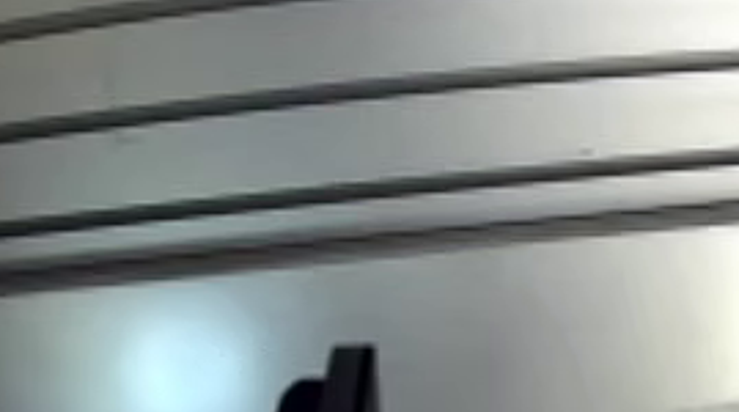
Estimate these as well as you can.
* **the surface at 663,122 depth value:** 49.3 cm
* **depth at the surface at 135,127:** 49.6 cm
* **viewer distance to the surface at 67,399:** 54.2 cm
